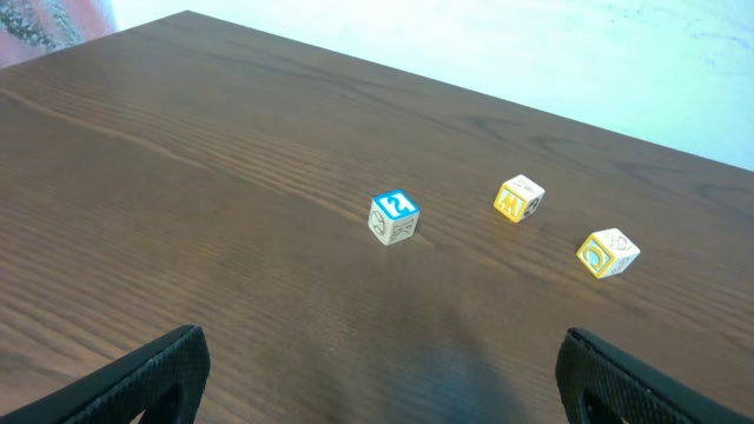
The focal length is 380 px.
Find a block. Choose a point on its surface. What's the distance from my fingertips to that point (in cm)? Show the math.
Where the fingertips would meet: at (376, 348), depth ≈ 9.5 cm
Block: at (394, 212), depth ≈ 30.3 cm
Forward = object depth - fingertip depth = 30.3 - 9.5 = 20.8 cm
Right of the fingertips ≈ 1.1 cm
Down from the fingertips ≈ -3.4 cm
Total distance = √(forward² + right² + down²) = √(20.8² + 1.1² + (-3.4)²) = 21.1 cm
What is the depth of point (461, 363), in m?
0.25
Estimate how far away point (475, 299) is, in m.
0.29
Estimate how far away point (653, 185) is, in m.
0.46
